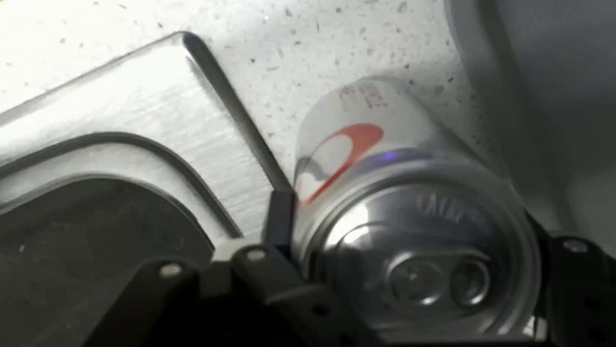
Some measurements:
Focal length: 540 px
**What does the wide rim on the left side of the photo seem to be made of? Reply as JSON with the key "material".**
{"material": "brushed metal"}

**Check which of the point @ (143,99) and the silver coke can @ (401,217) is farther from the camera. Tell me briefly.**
It would be the point @ (143,99).

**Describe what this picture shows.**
A black gripper is at a drink can with a red swirl on its side, on a speckled counter beside a sink.

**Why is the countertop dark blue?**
It isn't; it's pale with speckles.

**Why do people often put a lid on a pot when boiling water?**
To trap heat so it boils faster.

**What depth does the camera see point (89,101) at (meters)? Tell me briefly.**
0.225 m or so.

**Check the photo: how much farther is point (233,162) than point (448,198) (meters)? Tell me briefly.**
Point (233,162) is farther by 0.105 m.

